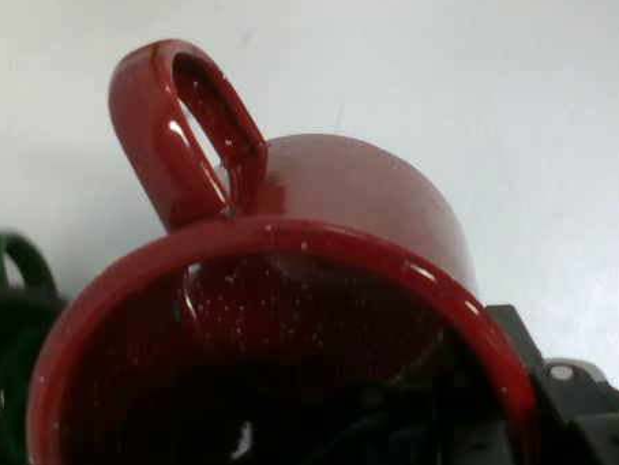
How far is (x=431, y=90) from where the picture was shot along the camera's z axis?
1.196 ft

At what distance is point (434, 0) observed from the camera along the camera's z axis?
369 millimetres

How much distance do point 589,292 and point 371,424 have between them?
0.816 ft

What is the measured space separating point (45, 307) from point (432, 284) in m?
0.183

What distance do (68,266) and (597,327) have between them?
23.0 cm

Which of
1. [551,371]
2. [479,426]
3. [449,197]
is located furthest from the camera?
[449,197]

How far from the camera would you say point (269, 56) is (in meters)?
0.366

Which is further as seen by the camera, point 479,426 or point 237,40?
point 237,40

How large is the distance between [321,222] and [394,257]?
0.013 meters

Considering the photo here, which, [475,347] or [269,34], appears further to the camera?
[269,34]

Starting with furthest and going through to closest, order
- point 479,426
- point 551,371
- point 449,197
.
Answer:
point 449,197
point 551,371
point 479,426

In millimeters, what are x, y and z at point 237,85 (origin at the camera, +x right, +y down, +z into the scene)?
(-31, -65, 365)

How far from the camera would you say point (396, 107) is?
0.364 metres

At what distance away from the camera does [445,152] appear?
1.186 ft

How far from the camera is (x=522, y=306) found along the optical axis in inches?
14.04

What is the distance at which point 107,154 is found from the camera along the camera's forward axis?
36.0 centimetres

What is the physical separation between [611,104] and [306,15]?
5.56 inches

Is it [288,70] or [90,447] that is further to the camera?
[288,70]

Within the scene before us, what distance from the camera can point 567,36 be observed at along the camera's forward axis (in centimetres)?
36.9

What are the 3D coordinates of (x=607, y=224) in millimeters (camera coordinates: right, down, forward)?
(131, -4, 360)

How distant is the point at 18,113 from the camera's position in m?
0.366

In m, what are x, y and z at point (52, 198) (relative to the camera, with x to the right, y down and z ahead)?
(-0.109, -0.014, 0.359)

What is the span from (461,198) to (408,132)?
37mm
